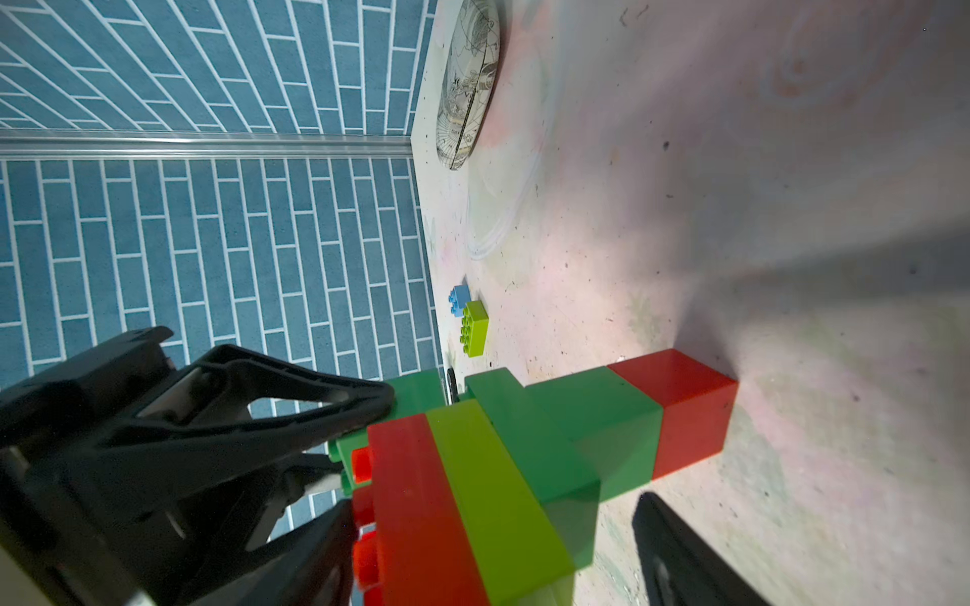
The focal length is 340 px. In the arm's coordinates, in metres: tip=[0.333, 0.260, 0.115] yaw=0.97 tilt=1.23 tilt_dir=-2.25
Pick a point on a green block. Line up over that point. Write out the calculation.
Green block: pixel (525, 472)
Where the gripper would land: (754, 422)
Error right in the image ≈ 0.002 m
Error up in the image ≈ 0.011 m, after correcting for the viewing angle (in raw pixels, the point is below the landing spot)
Image right, in the arm's axes = (cos(yaw), sin(yaw)) = (cos(0.97), sin(0.97)) = (0.565, 0.825)
Image up, in the arm's axes = (-sin(yaw), cos(yaw)) = (-0.825, 0.565)
Move = error right * image right + error up * image up = 0.002 * (0.565, 0.825) + 0.011 * (-0.825, 0.565) = (-0.008, 0.008) m
Goal = tip + move = (0.333, 0.260) + (-0.008, 0.008) = (0.325, 0.268) m
Length of the move = sqrt((-0.008)^2 + 0.008^2) = 0.011 m
Already lined up (within 0.02 m)? 0.011 < 0.02, so yes
